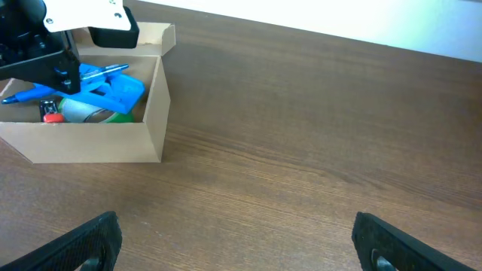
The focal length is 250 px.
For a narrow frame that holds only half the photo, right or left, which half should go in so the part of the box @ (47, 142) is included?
Left.
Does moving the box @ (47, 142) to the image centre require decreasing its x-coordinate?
No.
